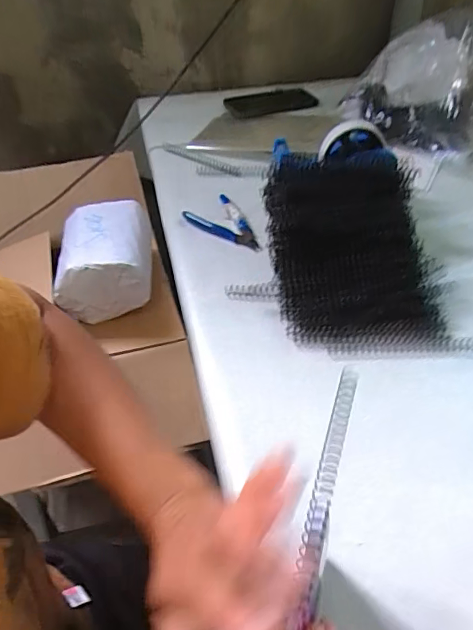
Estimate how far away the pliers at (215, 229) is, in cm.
58.4
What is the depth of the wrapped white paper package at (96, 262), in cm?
65.3
